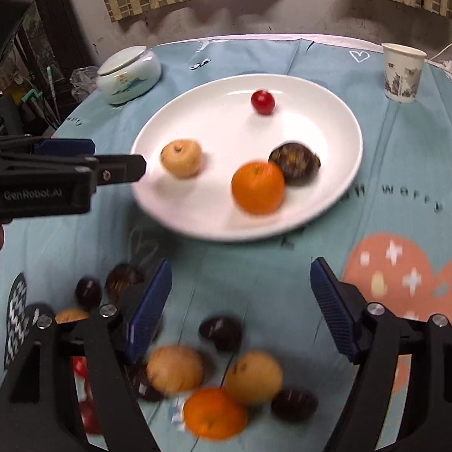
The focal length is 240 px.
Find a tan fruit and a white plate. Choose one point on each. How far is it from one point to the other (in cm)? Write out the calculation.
Tan fruit: at (181, 157), depth ≈ 23.4 cm
White plate: at (216, 115), depth ≈ 31.3 cm
Gap across the image ≈ 7.7 cm
Depth gap = 31.3 - 23.4 = 7.9 cm
Distance = √(gap across the image² + depth gap²) = √(7.7² + 7.9²) = 11.0 cm
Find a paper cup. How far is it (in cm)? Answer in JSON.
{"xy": [402, 62], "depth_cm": 23.6}
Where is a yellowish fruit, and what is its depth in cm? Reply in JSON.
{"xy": [253, 381], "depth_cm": 11.7}
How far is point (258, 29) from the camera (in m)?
0.849
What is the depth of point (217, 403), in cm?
11.2
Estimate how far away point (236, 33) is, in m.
0.892
